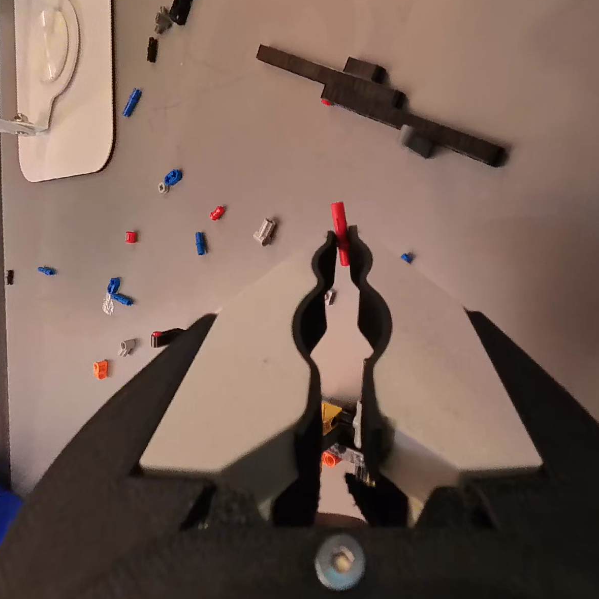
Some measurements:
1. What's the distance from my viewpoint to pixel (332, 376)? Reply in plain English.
It's roughly 23.4 cm from the lens.
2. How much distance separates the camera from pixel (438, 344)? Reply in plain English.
The depth is 8.4 cm.
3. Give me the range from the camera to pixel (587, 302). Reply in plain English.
Pixel (587, 302) sits about 15.3 cm away.
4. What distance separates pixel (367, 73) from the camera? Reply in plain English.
Roughly 19.6 cm from the viewpoint.
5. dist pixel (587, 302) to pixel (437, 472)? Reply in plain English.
About 13.3 cm.
